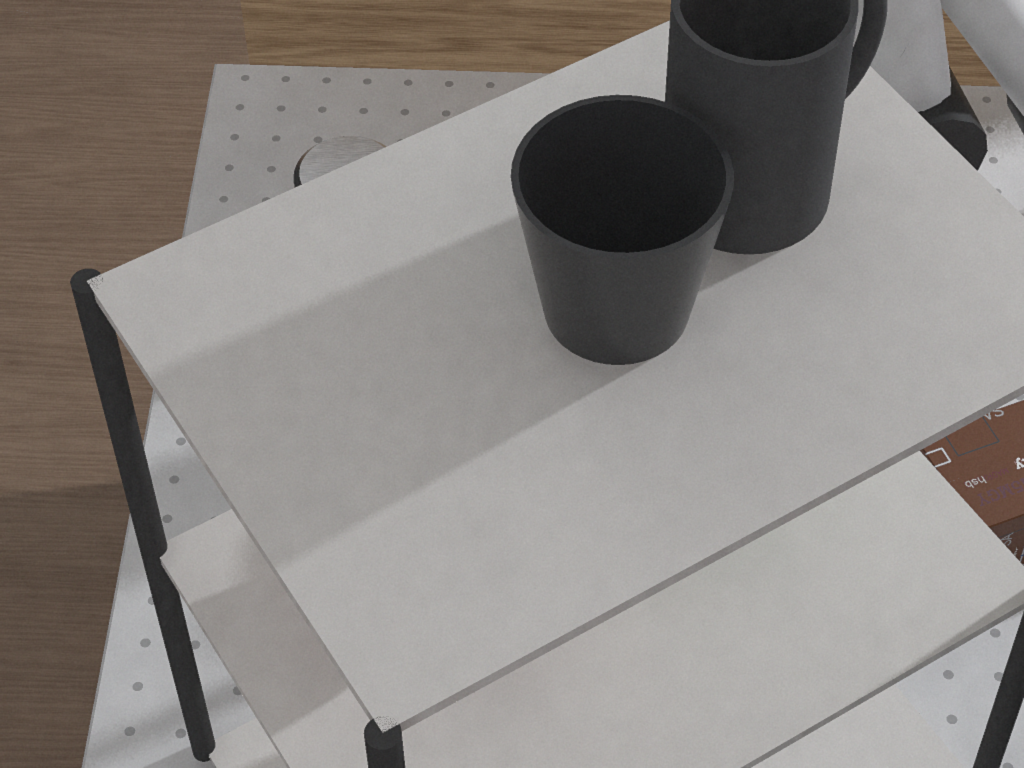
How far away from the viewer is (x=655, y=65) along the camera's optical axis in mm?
993

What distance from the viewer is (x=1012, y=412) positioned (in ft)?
4.26

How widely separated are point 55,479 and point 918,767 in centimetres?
124.3

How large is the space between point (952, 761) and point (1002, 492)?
6.15 inches

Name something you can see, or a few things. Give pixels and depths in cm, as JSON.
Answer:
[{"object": "cup", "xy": [622, 205], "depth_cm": 90.4}]

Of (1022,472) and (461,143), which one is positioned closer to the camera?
(461,143)

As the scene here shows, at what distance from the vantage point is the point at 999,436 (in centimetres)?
128.9

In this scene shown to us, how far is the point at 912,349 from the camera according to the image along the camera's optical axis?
89.3 centimetres

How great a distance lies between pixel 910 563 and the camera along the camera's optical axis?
1069mm

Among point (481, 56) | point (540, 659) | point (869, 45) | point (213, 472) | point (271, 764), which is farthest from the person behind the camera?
point (481, 56)

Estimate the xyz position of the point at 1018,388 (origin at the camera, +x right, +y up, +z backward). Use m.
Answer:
(0.201, -0.002, -0.880)

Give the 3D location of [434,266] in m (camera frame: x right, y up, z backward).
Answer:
(-0.032, 0.049, -0.922)

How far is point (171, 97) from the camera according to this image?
258.4 centimetres

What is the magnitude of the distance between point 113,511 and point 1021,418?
1170mm

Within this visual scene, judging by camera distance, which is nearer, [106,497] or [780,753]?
[780,753]

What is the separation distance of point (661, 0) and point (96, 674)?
867 mm

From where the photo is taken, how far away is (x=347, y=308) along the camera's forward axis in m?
0.91

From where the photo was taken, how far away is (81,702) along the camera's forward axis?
6.876ft
